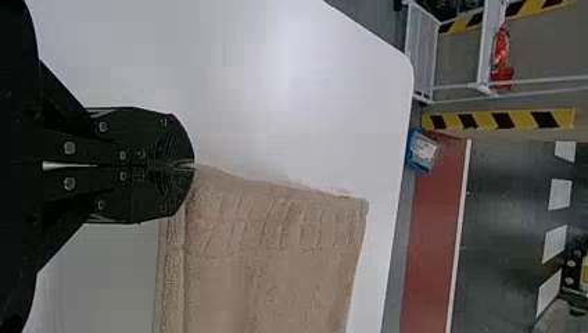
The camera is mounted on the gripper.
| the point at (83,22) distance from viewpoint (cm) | 22 |
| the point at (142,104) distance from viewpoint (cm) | 24 |
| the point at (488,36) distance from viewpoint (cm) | 152 |
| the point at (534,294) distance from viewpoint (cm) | 492 |
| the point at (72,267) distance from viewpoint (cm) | 22 |
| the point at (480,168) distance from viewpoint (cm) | 291 |
